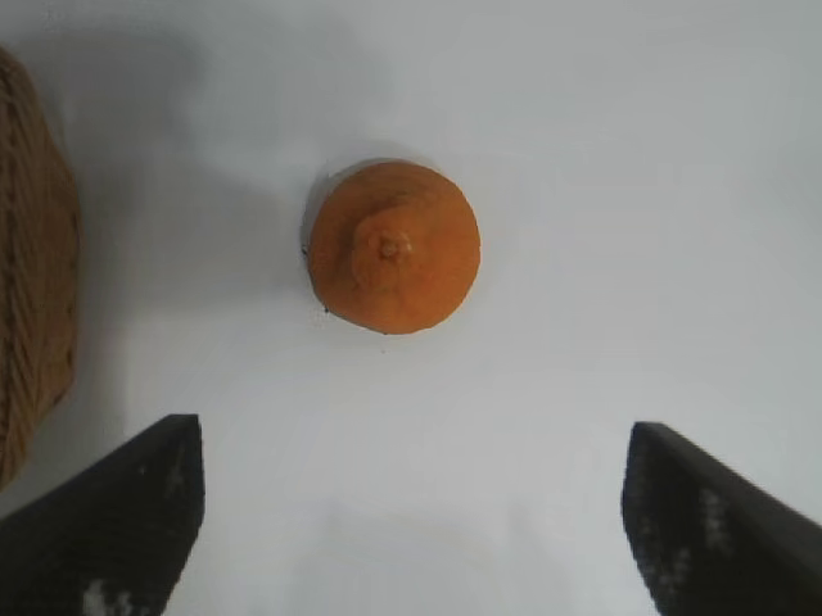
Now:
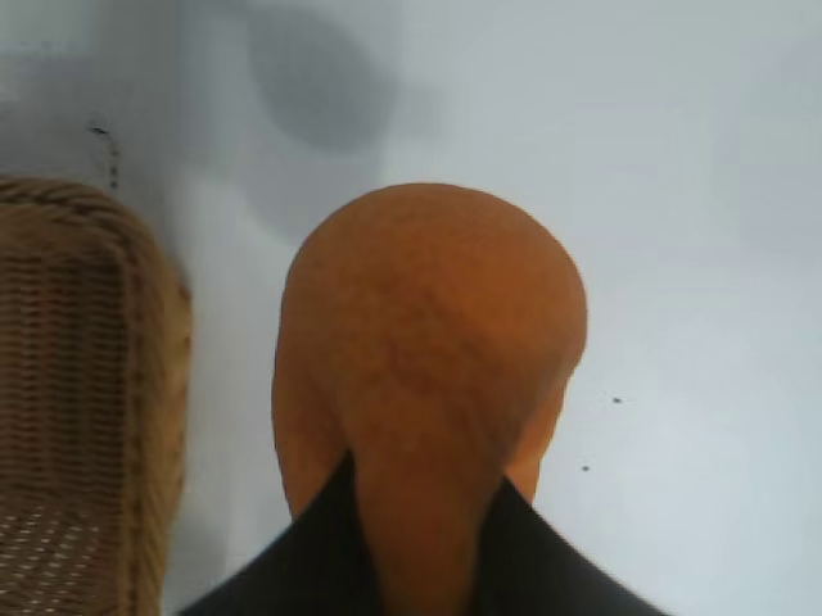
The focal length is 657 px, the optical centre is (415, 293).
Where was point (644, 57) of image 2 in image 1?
out of view
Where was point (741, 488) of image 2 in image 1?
[599, 297]
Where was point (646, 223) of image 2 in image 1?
[482, 78]
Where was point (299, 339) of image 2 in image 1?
moved
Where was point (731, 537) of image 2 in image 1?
[598, 344]
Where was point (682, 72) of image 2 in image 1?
out of view
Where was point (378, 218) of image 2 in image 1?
moved
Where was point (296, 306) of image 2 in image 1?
moved
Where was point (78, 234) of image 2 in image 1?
out of view
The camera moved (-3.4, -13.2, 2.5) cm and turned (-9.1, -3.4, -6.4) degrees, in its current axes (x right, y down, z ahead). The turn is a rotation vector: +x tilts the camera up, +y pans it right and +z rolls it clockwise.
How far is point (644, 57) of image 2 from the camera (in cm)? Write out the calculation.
In image 1: out of view, so can't triangulate
Depth by eye ≈ 29.6 cm
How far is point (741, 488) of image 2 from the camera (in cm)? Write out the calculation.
In image 1: (599, 297)
Lens distortion: small
Without the rotation = (599, 297) rotated by (9.1, 3.4, 6.4) degrees = (648, 215)
Shift in y = 215 - 488 = -273 px
Pixels from centre = 215 - 293 = -78 px
Depth = (focal length × move down - pixels from centre × move ahead) / shift = (657 × (-13.2) - (-78) × 2.5) / (-273) = (-8672.4 - (-195)) / (-273) = -8477.4 / (-273) = 31.1 cm
